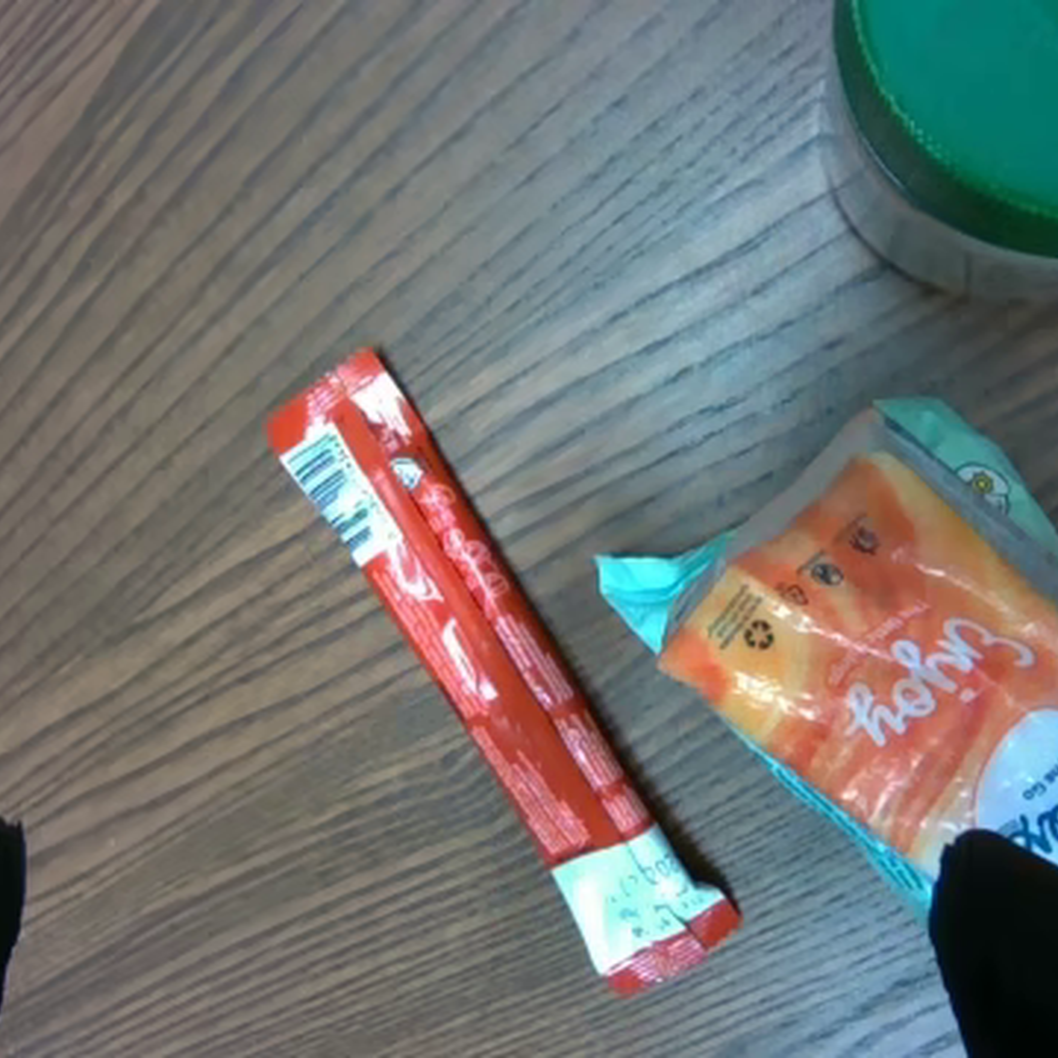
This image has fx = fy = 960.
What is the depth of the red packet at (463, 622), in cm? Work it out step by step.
True size ≈ 15.7 cm
Endpoints: (311, 385), (686, 969)
Apparent size = √((686 - 311)² + (969 - 385)²) = 694 px
Distance = focal length · true size / apparent size = 960 · 15.7 / 694 = 21.7 cm
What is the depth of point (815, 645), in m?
0.15
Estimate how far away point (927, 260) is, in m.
0.16
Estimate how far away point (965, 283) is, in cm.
16.7
